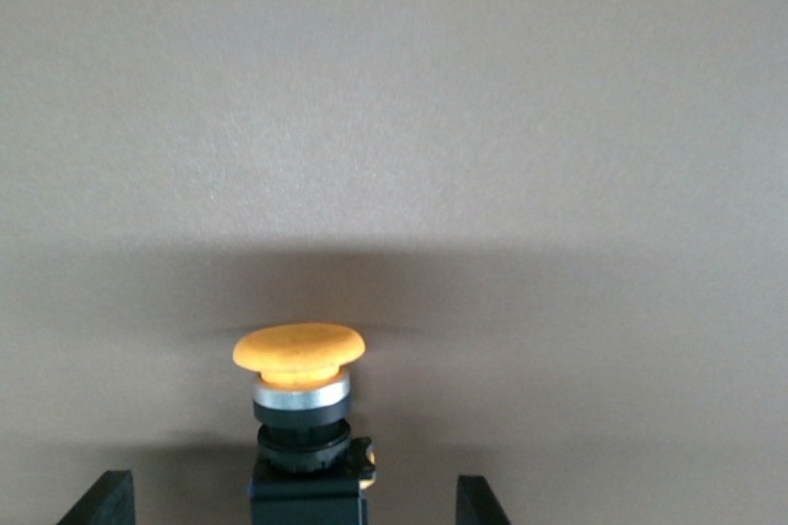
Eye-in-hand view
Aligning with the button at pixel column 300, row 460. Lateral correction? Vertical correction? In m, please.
Right 0.001 meters; up 0.012 meters.

